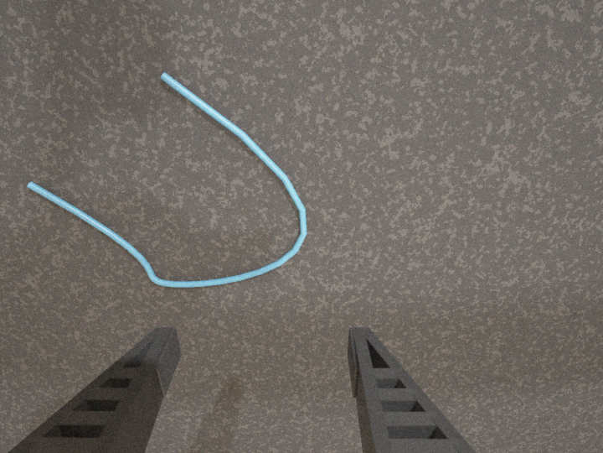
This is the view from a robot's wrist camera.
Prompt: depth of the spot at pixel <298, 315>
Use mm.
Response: Roughly 216 millimetres from the viewpoint.

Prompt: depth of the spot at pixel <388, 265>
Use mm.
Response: Roughly 203 millimetres from the viewpoint.

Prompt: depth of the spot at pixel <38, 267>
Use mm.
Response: Roughly 199 millimetres from the viewpoint.

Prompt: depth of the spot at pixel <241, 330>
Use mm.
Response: Roughly 220 millimetres from the viewpoint.

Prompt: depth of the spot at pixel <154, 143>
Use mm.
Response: Roughly 172 millimetres from the viewpoint.

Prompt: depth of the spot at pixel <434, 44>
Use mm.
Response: Roughly 156 millimetres from the viewpoint.

